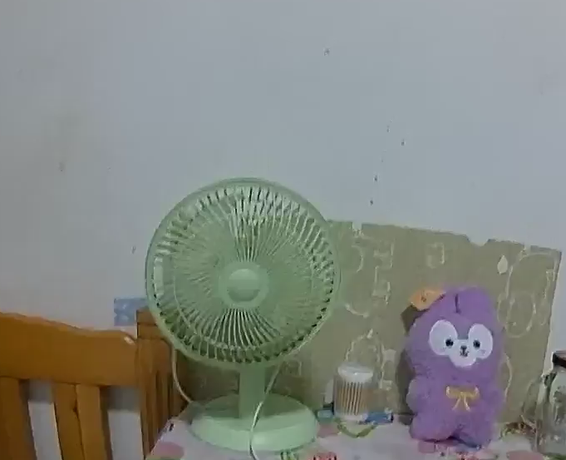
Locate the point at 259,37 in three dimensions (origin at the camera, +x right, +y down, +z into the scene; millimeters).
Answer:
(-41, -304, 758)

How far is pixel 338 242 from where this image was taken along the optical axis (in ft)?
2.470

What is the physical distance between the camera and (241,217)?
0.555m

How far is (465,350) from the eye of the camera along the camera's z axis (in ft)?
2.129

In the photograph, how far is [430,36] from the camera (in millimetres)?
735

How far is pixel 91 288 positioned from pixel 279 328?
379mm

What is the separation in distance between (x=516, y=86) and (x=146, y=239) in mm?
612

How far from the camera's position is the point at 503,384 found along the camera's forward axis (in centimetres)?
72.5

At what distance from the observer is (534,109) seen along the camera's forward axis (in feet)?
2.362

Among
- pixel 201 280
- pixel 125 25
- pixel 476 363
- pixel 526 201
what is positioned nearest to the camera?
pixel 201 280

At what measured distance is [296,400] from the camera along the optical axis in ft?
2.486

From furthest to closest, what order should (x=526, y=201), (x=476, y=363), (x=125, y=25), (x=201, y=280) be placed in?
(x=125, y=25), (x=526, y=201), (x=476, y=363), (x=201, y=280)

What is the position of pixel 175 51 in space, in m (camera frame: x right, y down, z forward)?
(-0.170, -0.291, 0.769)

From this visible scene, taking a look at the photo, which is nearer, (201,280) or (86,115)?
(201,280)

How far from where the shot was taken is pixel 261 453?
1.912ft

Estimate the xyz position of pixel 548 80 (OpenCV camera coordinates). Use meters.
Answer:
(0.402, -0.266, 0.717)

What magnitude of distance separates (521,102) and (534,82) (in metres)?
0.043

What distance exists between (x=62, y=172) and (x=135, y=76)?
19.1 centimetres

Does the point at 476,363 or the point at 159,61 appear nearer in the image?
the point at 476,363

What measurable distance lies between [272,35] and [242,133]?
0.164 meters

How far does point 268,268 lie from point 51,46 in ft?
1.931

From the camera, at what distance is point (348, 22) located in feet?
2.450

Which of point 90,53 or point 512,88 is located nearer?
point 512,88
